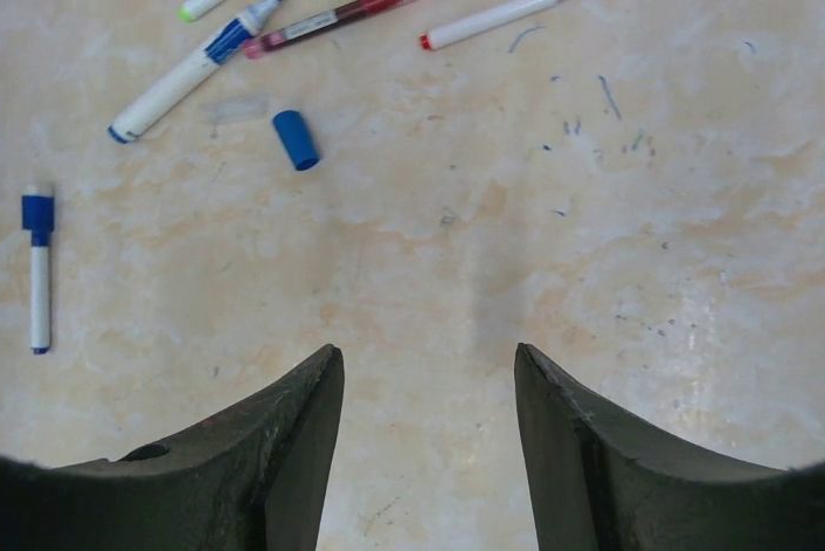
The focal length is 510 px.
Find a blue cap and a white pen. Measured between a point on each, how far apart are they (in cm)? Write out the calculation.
Blue cap: at (288, 122), depth ≈ 27.7 cm
White pen: at (37, 199), depth ≈ 32.1 cm
Offset across the image ≈ 17.8 cm
Depth offset = 32.1 - 27.7 = 4.4 cm
Distance = √(offset across the image² + depth offset²) = √(17.8² + 4.4²) = 18.3 cm
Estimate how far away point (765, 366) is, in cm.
23.9
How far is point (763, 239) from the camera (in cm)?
23.7
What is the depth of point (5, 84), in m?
0.338
